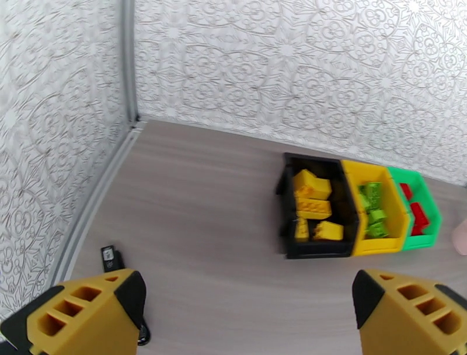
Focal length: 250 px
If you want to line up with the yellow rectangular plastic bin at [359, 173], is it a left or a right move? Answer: Right
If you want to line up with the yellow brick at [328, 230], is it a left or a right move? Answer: Right
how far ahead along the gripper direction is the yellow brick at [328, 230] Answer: Roughly 24.2 cm
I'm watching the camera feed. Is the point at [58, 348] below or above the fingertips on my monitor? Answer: Below
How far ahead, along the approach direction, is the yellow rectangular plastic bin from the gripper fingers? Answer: Roughly 35.2 cm
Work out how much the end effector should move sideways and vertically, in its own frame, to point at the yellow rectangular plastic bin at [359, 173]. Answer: 24.2 cm to the right; 13.1 cm down
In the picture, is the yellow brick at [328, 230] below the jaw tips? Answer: No
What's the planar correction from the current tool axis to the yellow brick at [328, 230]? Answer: 14.7 cm to the right; 18.4 cm down
